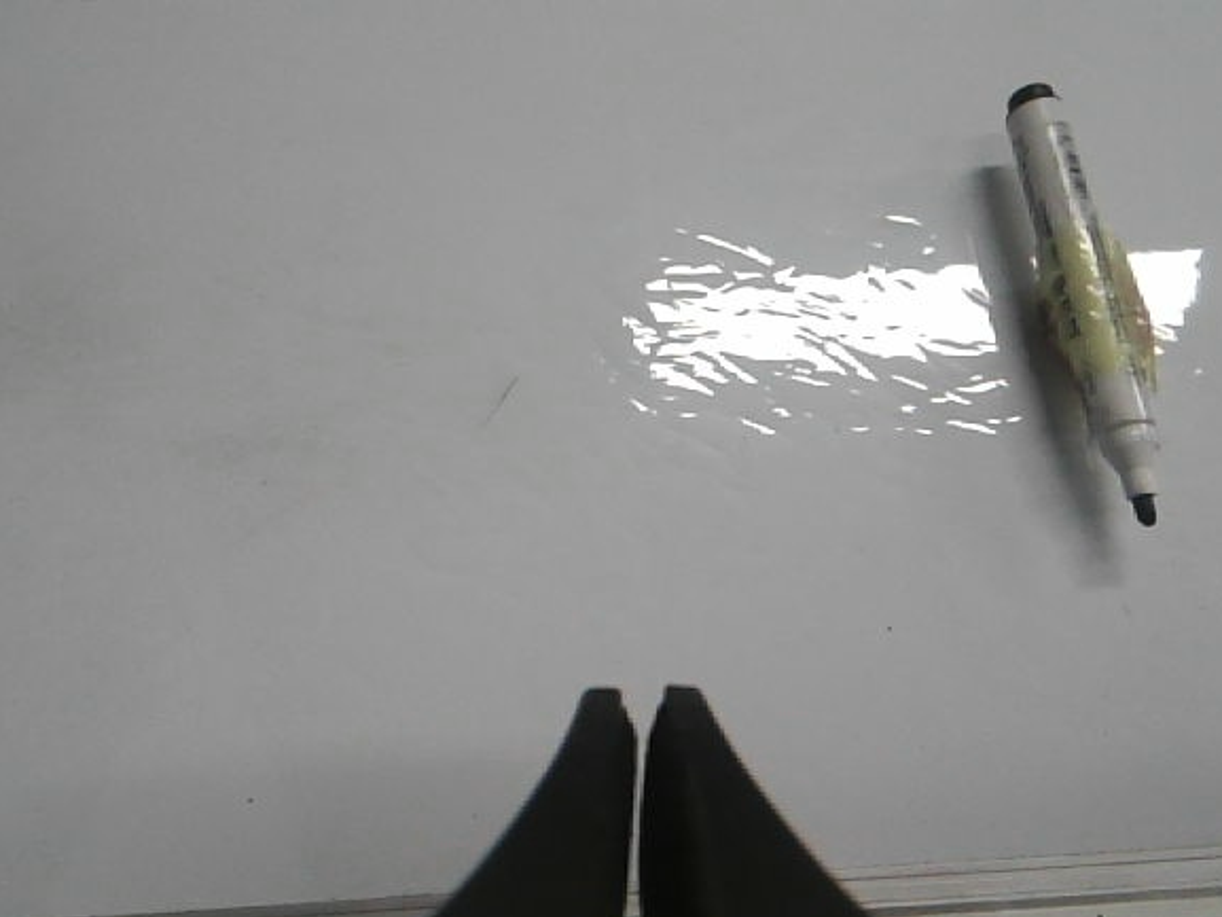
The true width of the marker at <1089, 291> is 2.4 centimeters.
